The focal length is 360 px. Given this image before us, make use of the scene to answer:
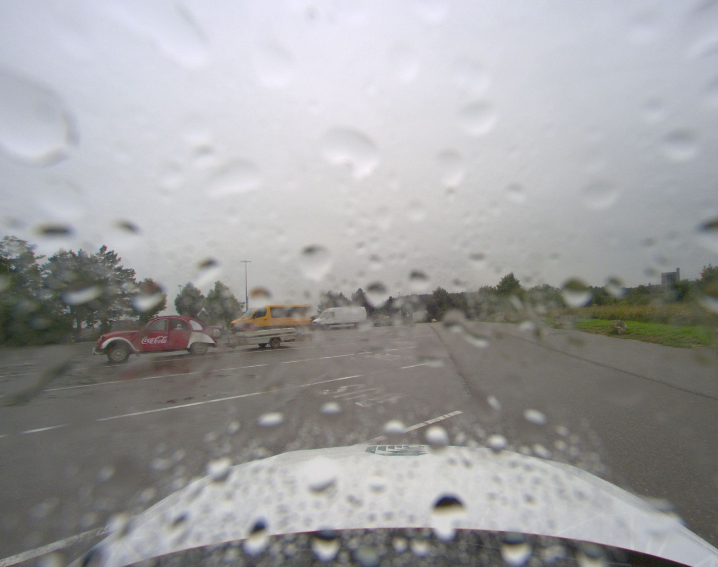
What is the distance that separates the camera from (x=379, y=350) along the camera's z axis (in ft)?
42.9

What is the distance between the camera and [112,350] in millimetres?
12498

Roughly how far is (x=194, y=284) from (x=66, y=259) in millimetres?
19893

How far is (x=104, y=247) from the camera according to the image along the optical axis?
50792mm

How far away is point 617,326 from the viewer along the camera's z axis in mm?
12934

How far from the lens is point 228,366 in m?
10.6

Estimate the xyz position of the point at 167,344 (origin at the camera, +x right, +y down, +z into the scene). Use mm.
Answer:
(-6673, 2180, 13326)

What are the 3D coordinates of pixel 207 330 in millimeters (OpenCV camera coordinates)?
(-5634, 1774, 14138)

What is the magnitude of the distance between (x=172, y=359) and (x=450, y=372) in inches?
385

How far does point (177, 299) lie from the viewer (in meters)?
39.6

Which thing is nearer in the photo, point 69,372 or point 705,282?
point 69,372

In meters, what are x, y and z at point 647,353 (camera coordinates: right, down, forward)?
(7.43, 1.75, 8.56)

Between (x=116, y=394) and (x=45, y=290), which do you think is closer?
(x=116, y=394)

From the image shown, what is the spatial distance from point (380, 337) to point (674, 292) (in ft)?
274

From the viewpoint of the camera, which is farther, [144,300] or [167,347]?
[144,300]

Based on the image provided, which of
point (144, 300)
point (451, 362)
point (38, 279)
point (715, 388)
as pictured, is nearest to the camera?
point (715, 388)

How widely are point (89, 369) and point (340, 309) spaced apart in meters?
32.0

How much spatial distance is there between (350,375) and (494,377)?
10.6ft

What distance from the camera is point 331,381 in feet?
25.0

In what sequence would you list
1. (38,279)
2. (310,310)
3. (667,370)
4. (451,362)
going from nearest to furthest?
(667,370) → (451,362) → (310,310) → (38,279)

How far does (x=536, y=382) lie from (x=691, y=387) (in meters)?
2.32

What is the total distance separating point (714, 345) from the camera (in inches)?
335

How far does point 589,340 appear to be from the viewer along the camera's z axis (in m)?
12.1
